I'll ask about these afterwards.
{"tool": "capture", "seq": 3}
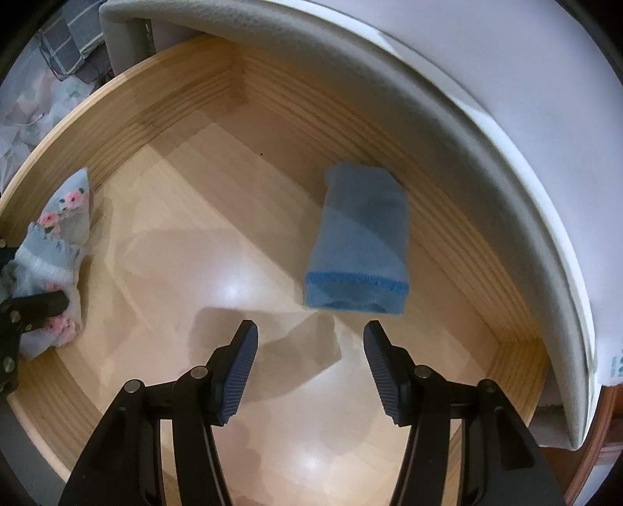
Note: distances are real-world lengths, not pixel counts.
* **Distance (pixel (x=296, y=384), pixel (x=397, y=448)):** 110 mm.
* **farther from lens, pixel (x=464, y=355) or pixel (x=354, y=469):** Pixel (x=464, y=355).
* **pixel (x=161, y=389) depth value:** 64 mm.
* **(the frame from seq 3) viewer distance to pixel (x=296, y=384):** 141 mm.
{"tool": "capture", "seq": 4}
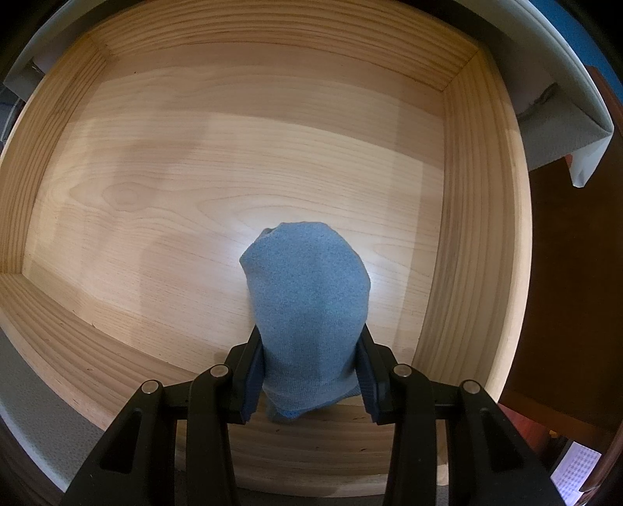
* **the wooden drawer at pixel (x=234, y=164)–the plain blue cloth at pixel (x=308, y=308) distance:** 122 mm.
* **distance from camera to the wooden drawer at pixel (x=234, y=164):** 155 mm.
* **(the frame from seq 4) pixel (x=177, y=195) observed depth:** 149 mm.
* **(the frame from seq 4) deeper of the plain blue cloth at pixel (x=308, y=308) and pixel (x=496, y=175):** Pixel (x=496, y=175).
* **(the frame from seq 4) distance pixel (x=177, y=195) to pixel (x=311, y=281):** 126 mm.
